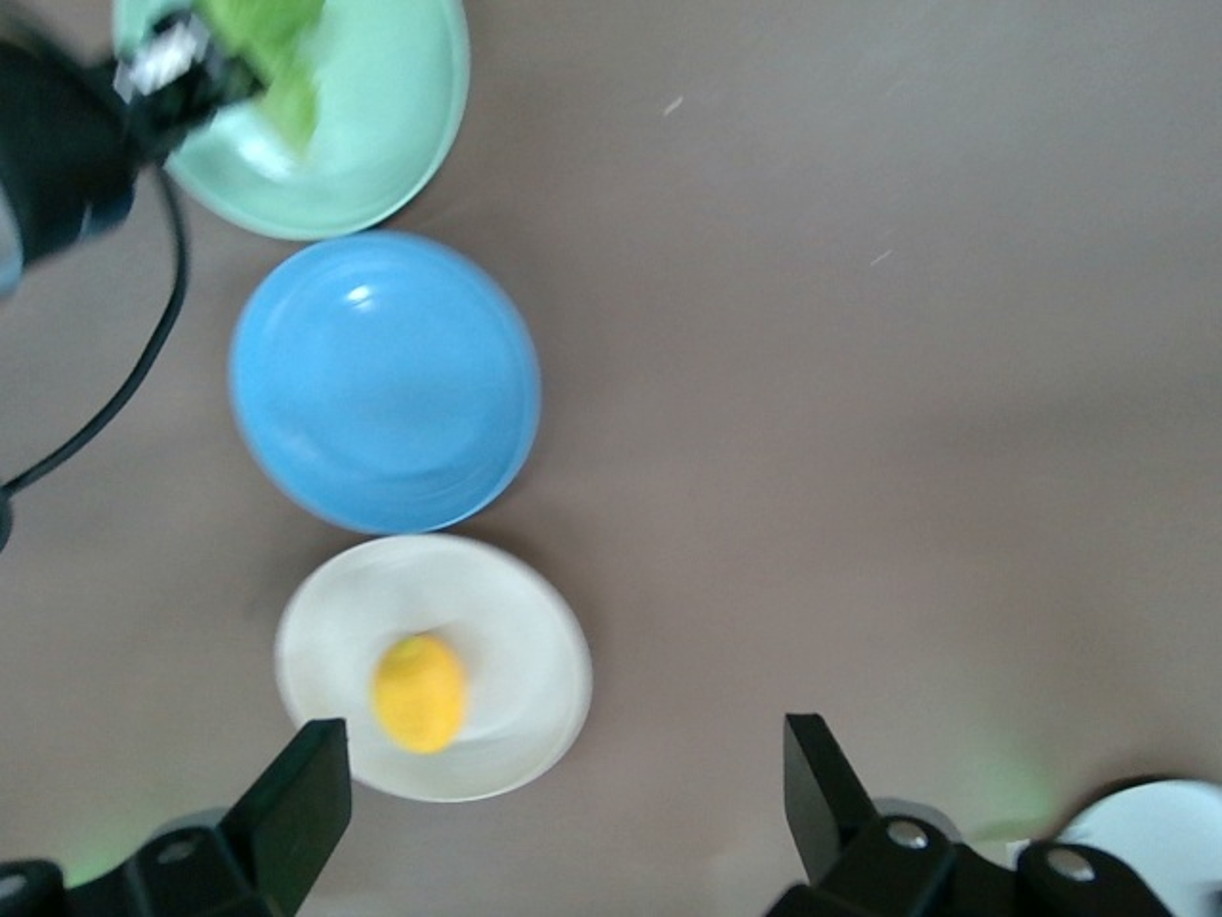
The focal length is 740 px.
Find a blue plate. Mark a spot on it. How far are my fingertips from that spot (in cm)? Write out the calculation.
Where the fingertips would meet: pixel (567, 730), depth ≈ 16.4 cm
Blue plate: pixel (384, 367), depth ≈ 48.6 cm
Ahead = object depth - fingertip depth = 48.6 - 16.4 = 32.2 cm
Right of the fingertips ≈ -14.1 cm
Down from the fingertips ≈ -12.1 cm
Straight-line distance = √(ahead² + right² + down²) = √(32.2² + (-14.1)² + (-12.1)²) = 37.2 cm
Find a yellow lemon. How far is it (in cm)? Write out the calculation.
Pixel: (417, 679)
Edge pixels: (419, 635), (419, 751)
Size in pixels = 751 - 635 = 116 px
Physical size ≈ 8.1 cm
Depth = focal length × physical size / size in pixels = 740 × 8.1 / 116 = 51.7 cm
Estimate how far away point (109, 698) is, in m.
0.589
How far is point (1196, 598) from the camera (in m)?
0.523
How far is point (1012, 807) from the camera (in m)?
0.585
